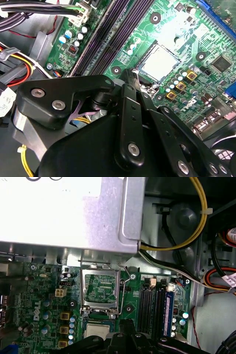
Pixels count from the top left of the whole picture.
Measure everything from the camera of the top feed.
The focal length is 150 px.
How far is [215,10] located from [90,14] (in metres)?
0.123

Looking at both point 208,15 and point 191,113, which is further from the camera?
point 191,113

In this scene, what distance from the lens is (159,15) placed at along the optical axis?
0.156 m

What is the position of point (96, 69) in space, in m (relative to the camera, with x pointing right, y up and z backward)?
(-0.027, 0.022, -0.184)

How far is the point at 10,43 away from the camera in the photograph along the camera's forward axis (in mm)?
184

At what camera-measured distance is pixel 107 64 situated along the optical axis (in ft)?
0.588

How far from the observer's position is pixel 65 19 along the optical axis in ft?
0.518

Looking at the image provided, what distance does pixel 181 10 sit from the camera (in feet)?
0.497

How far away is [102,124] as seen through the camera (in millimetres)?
78

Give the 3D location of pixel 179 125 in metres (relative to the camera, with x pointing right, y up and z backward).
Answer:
(0.046, -0.028, -0.108)

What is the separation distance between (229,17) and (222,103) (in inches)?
4.54

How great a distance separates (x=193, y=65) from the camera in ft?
0.607

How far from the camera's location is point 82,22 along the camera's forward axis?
0.141 m

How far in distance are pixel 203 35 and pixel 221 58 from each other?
39 millimetres

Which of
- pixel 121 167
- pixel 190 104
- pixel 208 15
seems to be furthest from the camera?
pixel 190 104

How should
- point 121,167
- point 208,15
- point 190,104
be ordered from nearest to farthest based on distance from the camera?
point 121,167 < point 208,15 < point 190,104

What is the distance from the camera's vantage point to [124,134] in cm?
6.9

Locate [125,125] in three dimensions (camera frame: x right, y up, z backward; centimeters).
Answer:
(0.4, -2.0, -7.5)

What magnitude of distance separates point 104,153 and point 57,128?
0.028 meters

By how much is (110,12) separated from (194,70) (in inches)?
5.00

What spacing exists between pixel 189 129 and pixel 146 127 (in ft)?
0.127

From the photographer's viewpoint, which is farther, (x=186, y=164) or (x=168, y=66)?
(x=168, y=66)
